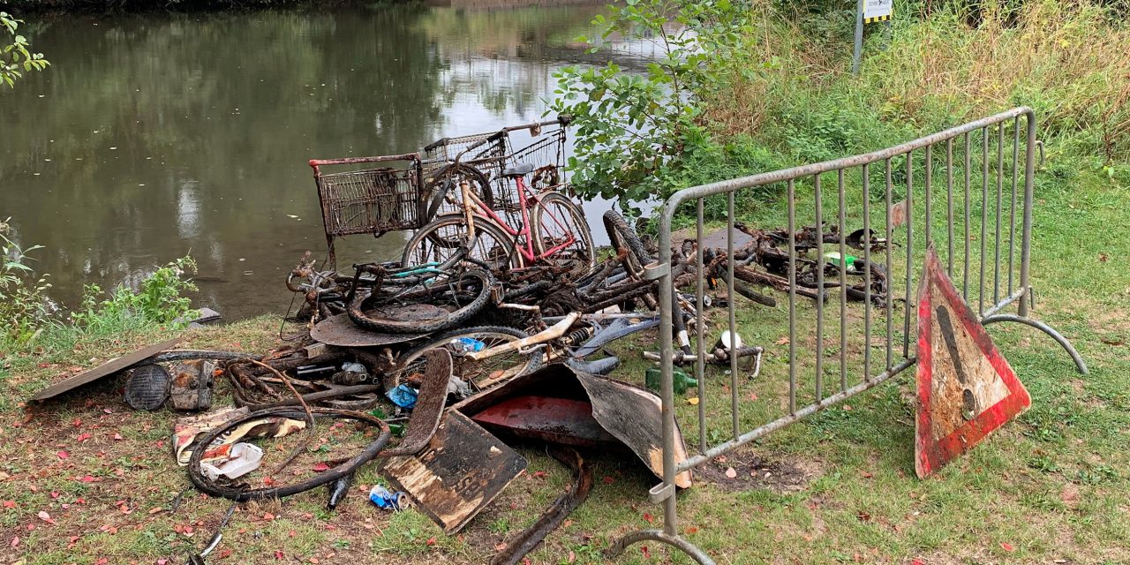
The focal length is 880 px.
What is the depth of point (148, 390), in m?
4.41
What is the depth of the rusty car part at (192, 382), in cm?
443.2
